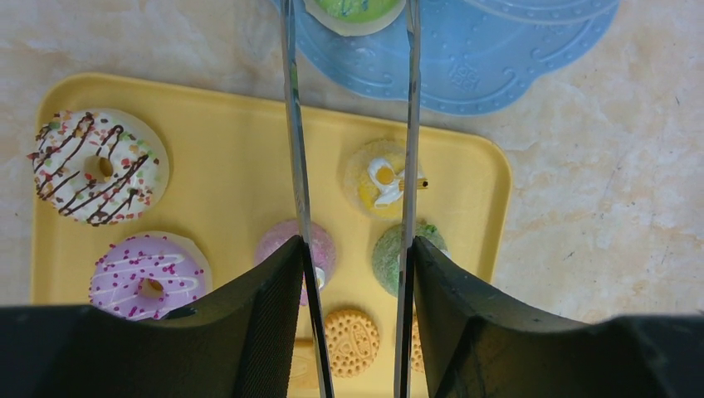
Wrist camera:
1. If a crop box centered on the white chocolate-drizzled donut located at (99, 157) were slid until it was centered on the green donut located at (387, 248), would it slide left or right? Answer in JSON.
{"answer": "right"}
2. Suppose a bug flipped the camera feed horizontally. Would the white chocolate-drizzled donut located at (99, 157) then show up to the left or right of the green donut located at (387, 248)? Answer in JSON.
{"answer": "right"}
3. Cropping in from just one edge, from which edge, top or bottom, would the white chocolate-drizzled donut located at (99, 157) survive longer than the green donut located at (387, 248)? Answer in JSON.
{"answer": "bottom"}
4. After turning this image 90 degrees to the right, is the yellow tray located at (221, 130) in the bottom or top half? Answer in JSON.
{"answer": "top"}
